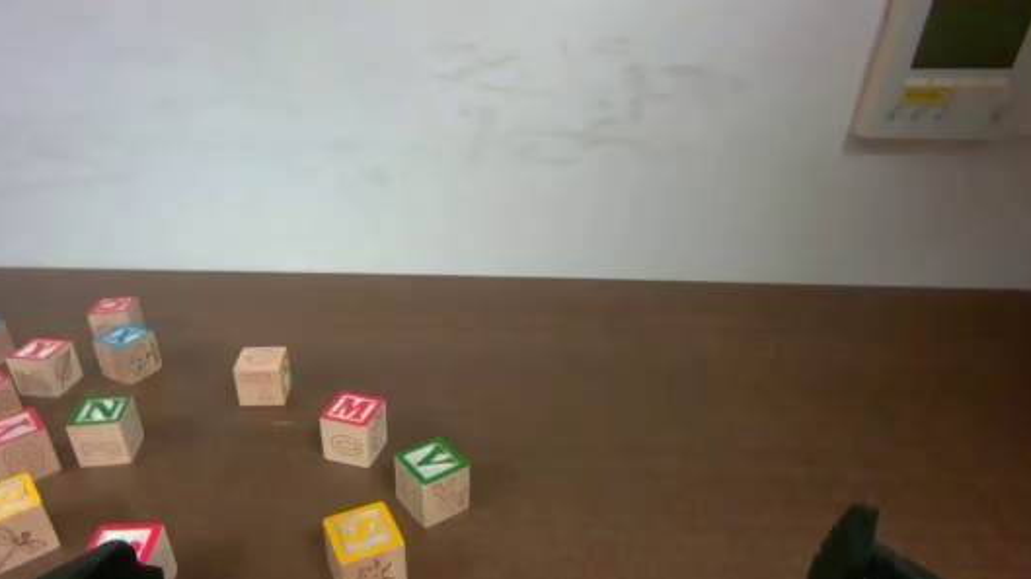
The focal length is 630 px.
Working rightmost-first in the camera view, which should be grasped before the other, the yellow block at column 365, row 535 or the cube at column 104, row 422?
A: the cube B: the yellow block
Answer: B: the yellow block
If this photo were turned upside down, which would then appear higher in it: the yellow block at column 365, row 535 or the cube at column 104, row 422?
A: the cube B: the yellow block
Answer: B: the yellow block
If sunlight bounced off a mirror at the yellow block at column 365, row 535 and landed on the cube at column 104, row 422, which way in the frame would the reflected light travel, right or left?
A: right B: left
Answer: B: left
